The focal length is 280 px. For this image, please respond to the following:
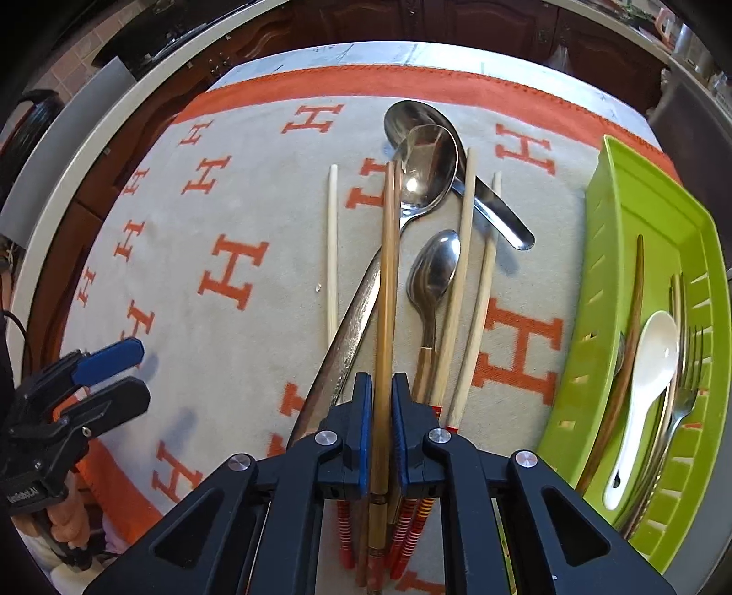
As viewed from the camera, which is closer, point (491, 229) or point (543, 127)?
point (491, 229)

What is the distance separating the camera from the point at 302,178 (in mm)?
174

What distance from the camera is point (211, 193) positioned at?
0.187 m

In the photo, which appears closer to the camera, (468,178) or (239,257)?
(468,178)

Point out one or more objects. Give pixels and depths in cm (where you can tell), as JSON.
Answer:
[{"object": "brown chopstick", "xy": [387, 284], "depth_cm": 12.3}, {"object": "small steel spoon", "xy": [435, 270], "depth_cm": 13.1}, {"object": "white spoon", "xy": [650, 362]}, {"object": "green tray", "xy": [609, 256], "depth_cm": 9.7}]

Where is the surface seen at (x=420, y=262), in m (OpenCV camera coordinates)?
(0.021, -0.026, 0.138)

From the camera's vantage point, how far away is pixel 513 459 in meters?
0.066

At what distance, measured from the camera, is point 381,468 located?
0.105m

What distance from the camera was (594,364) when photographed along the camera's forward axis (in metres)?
0.088

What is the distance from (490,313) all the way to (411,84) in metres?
0.225

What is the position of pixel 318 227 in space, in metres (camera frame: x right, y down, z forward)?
(-0.036, -0.052, 0.160)

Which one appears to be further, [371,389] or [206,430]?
[206,430]

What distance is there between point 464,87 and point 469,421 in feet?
0.892

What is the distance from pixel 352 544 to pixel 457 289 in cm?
13.9

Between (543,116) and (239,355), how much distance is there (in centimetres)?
30.1

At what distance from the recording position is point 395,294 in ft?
0.408

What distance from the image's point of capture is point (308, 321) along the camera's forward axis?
0.144 m

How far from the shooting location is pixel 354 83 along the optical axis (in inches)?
8.16
